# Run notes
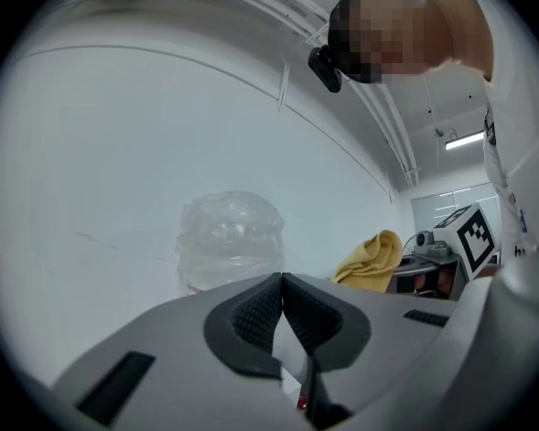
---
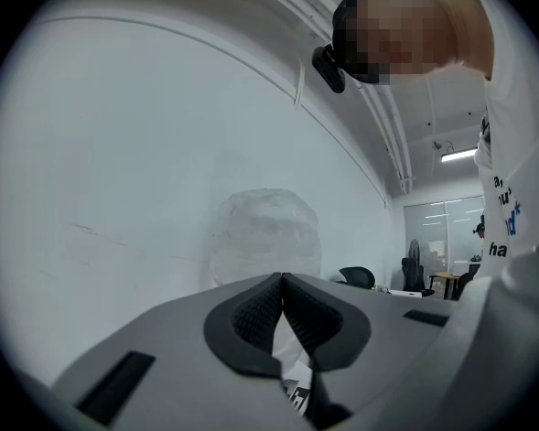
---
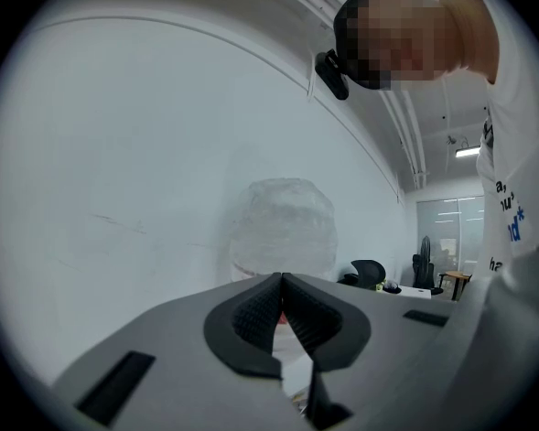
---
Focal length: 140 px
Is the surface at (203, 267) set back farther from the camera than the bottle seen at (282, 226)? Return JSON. {"value": true}
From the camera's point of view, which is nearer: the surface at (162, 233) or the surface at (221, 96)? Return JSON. {"value": "surface at (162, 233)"}
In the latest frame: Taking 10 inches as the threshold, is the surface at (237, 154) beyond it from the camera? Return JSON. {"value": true}
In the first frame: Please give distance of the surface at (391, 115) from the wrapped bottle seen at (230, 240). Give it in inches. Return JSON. {"value_in": 83}
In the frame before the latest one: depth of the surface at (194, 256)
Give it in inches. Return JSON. {"value_in": 14}
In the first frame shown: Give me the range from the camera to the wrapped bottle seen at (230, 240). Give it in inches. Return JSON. {"value_in": 10}
